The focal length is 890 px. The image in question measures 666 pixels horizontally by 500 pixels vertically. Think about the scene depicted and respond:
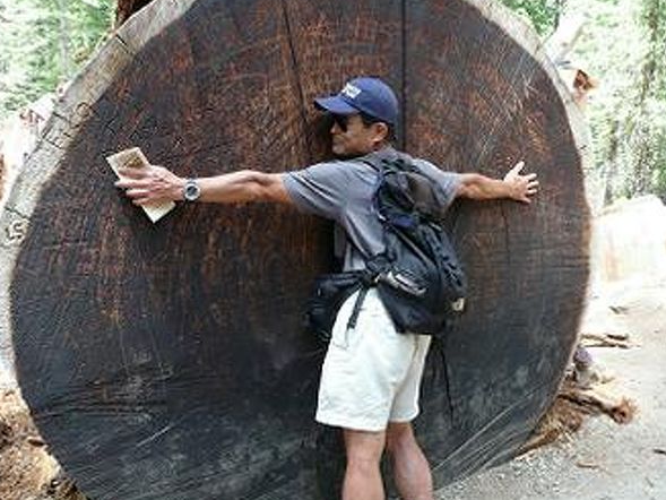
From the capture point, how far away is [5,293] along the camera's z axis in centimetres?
270

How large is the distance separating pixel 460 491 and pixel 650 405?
1592mm

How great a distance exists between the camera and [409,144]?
3540mm

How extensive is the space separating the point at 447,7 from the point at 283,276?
1.25 m

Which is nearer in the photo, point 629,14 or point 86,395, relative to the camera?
point 86,395

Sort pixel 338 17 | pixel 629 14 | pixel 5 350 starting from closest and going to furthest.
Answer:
pixel 5 350
pixel 338 17
pixel 629 14

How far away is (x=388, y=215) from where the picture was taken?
3059mm

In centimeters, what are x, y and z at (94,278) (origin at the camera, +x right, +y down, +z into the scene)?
(-77, 9, 287)

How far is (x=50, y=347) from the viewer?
2805mm

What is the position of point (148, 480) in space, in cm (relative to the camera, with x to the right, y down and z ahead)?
(-65, 81, 312)

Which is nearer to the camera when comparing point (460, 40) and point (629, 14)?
point (460, 40)

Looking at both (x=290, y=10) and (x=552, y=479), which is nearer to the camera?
(x=290, y=10)

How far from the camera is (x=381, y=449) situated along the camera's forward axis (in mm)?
3210

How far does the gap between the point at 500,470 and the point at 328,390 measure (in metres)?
1.53

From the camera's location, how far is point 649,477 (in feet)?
13.9

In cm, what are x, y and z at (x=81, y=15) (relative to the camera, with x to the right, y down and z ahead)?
(-464, -433, 1640)

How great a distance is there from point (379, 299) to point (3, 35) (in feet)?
56.8

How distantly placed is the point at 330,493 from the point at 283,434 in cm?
37

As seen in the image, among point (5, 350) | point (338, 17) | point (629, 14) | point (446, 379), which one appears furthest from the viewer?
point (629, 14)

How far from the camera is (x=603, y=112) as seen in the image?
51.4 ft

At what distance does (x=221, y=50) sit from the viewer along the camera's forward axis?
9.84 ft

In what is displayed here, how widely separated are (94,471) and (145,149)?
1097 mm

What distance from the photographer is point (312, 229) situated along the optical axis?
333 cm
